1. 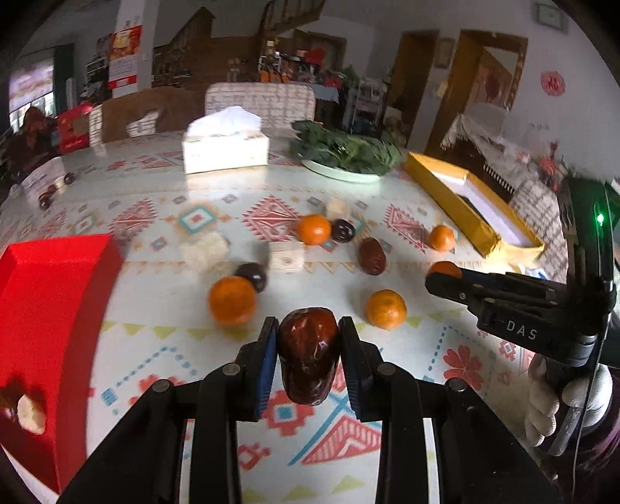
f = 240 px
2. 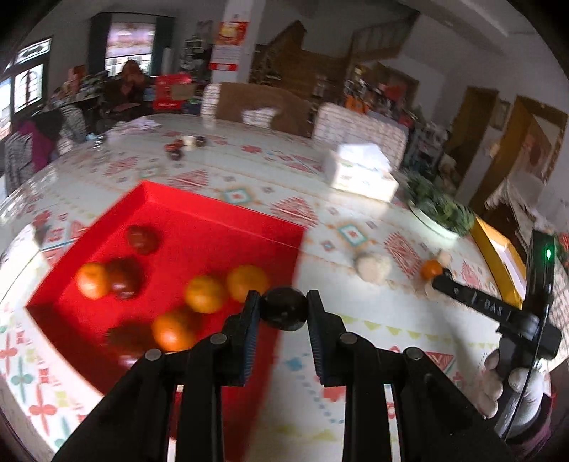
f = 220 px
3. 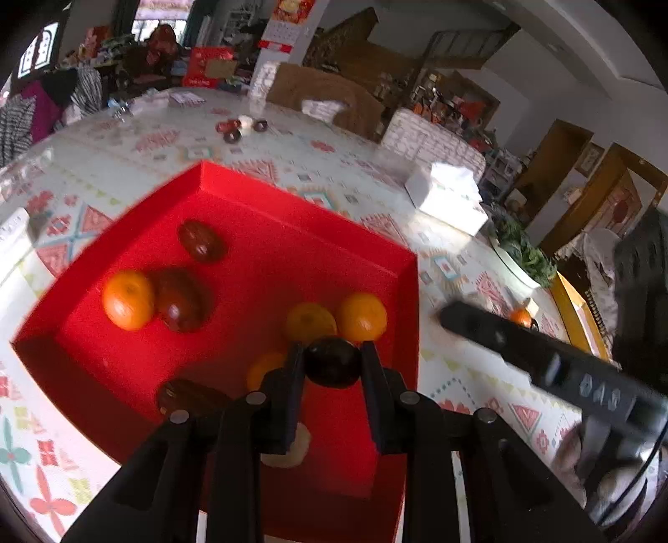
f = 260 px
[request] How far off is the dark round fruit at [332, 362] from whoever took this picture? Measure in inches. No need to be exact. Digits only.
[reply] 4
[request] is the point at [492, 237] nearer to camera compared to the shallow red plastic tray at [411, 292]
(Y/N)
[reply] N
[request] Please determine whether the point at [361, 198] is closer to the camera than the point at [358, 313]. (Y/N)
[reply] N
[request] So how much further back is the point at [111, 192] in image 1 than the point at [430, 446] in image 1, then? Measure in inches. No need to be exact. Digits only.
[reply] 6
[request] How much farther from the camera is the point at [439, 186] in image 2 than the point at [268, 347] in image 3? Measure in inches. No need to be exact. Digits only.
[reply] 105
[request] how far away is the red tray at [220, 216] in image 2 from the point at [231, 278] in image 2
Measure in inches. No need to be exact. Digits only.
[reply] 4
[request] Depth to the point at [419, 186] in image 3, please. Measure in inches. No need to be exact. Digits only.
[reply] 16
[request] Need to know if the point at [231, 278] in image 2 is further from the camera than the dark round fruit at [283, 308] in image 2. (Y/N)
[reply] Y
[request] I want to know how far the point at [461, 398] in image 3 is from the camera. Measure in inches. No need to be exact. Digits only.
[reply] 7
